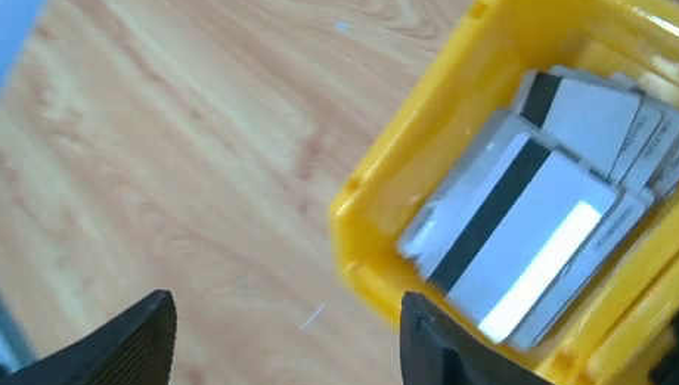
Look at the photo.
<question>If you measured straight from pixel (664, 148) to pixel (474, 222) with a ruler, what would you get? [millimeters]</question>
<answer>Straight line: 87 mm.</answer>
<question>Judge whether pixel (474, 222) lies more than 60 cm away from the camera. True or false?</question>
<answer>False</answer>
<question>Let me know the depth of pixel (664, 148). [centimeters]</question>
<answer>Roughly 27.4 cm.</answer>
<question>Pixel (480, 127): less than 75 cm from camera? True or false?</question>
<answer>True</answer>
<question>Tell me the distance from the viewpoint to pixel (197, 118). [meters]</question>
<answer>That's 0.440 m.</answer>
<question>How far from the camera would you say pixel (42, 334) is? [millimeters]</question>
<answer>Around 503 mm.</answer>
